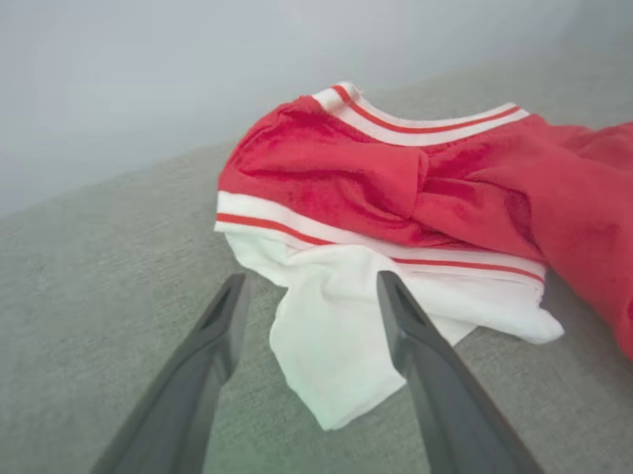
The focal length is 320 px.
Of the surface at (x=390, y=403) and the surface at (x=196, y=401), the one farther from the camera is the surface at (x=390, y=403).
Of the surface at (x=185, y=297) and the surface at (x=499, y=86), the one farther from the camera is the surface at (x=499, y=86).
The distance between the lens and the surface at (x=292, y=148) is 7 in.
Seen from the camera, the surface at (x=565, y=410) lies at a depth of 6 in.
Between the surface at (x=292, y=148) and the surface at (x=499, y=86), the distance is 9 in.
